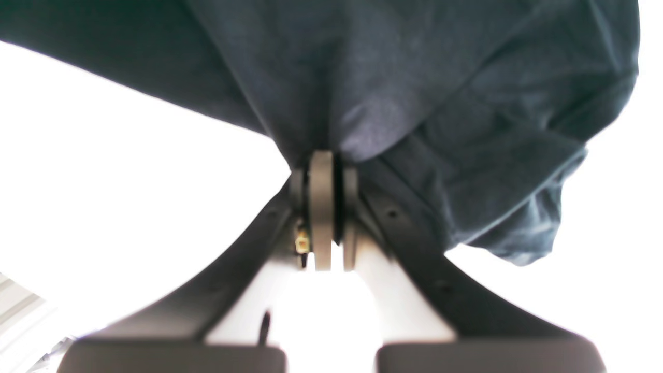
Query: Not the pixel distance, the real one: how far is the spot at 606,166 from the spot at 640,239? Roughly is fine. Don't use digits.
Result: Seven centimetres.
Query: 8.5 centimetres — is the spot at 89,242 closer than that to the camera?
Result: No.
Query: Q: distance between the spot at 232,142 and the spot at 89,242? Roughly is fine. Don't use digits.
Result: Thirteen centimetres.
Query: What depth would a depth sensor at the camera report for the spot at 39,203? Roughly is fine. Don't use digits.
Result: Nineteen centimetres.
